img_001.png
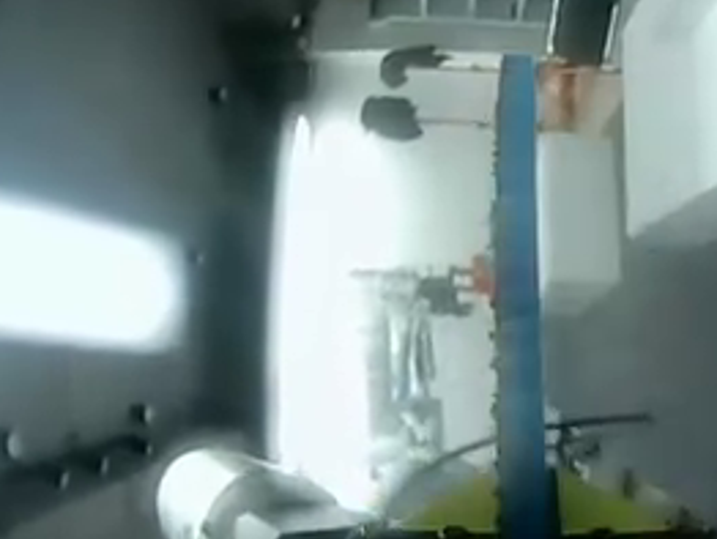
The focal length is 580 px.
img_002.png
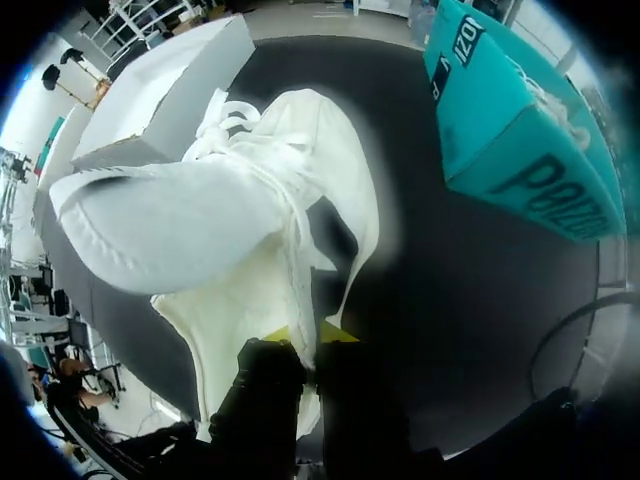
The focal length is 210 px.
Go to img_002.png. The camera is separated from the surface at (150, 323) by 0.23 m.
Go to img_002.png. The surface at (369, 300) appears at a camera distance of 0.20 m.
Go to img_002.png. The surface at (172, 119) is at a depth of 0.18 m.
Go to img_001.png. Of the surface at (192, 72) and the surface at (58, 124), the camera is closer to the surface at (58, 124).
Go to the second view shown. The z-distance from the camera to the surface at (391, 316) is 0.19 m.
